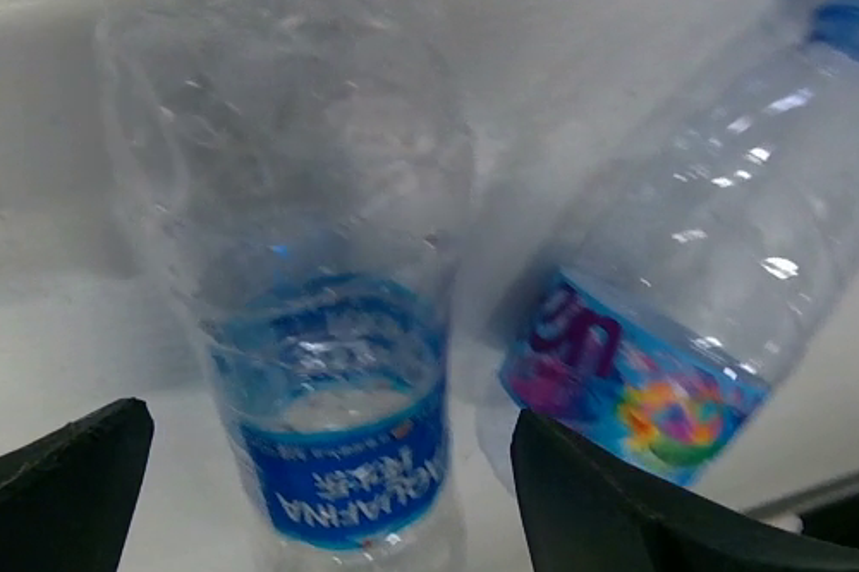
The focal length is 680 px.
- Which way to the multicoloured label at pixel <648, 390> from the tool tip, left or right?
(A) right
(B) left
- (A) right
